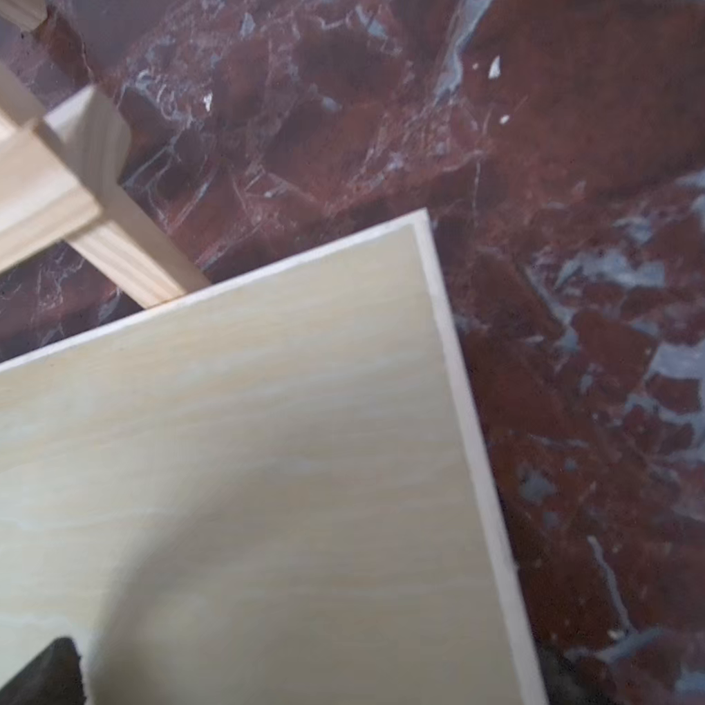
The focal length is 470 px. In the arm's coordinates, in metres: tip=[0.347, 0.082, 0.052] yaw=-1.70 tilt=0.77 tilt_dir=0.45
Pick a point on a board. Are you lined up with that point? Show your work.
Board: at (206, 489)
Going straight down, the gripper lands at: (297, 659)
Gap right in the image ≈ -0.019 m
Gap up in the image ≈ 0.032 m
Image right, in the arm's axes = (cos(yaw), sin(yaw)) = (cos(-1.70), sin(-1.70)) = (-0.129, -0.992)
Image up, in the arm's axes = (-sin(yaw), cos(yaw)) = (0.992, -0.129)
Move = gap right * image right + gap up * image up = -0.019 * (-0.129, -0.992) + 0.032 * (0.992, -0.129) = (0.034, 0.015) m
Goal = tip + move = (0.347, 0.082) + (0.034, 0.015) = (0.381, 0.097) m
Length of the move = sqrt(0.034^2 + 0.015^2) = 0.037 m
Lined up (within 0.02 m)? 0.037 >= 0.02, so no
